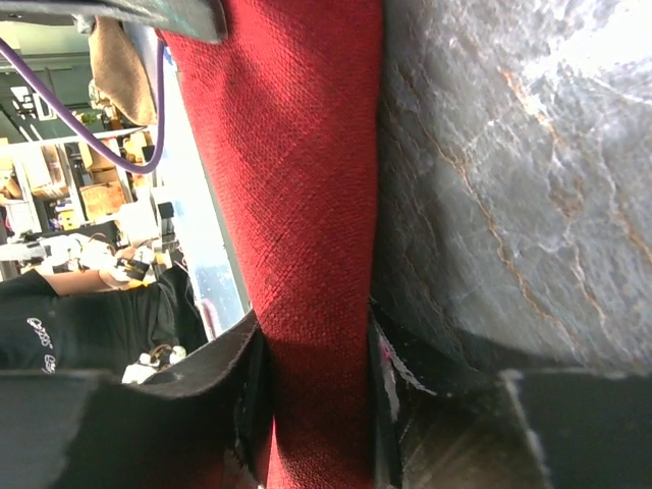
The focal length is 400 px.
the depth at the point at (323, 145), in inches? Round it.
4 in

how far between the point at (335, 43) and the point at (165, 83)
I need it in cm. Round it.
40 cm

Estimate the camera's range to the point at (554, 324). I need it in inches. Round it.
3 in

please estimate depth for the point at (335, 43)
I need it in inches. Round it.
3 in

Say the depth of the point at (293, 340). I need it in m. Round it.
0.10 m

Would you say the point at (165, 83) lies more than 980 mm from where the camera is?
no

